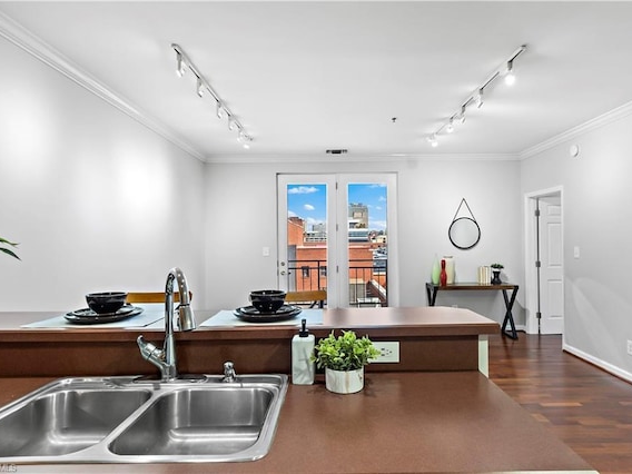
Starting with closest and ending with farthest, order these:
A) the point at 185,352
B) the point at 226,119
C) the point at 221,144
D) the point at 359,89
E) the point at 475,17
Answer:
the point at 185,352 → the point at 475,17 → the point at 359,89 → the point at 226,119 → the point at 221,144

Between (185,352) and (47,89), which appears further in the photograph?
(47,89)

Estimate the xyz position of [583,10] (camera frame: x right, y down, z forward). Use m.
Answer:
(1.37, -1.16, 2.01)

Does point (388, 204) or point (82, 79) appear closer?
point (82, 79)

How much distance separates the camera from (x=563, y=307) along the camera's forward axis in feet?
15.1

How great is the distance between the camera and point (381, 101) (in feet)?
11.1

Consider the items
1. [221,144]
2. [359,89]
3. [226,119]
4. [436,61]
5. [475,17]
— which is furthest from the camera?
[221,144]

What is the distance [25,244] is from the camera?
2.29 metres

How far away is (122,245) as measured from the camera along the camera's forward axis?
3.33m

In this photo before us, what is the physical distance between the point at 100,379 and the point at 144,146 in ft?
9.62

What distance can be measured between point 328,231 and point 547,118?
2.93 meters

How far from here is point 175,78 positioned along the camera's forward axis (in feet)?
9.44

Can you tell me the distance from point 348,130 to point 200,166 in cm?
225

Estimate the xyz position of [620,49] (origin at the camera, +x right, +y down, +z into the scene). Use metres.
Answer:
(1.89, -1.17, 2.44)

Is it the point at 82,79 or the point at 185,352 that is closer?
the point at 185,352

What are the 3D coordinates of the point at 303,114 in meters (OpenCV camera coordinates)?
(-0.12, -1.14, 3.70)

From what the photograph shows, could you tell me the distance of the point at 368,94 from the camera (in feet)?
10.5

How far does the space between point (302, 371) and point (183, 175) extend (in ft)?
13.1

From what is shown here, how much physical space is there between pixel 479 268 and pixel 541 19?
154 inches

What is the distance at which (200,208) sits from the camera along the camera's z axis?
5.44 meters

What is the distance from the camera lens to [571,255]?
14.4 feet

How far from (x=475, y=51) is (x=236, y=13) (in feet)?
4.83

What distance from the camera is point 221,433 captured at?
120 cm
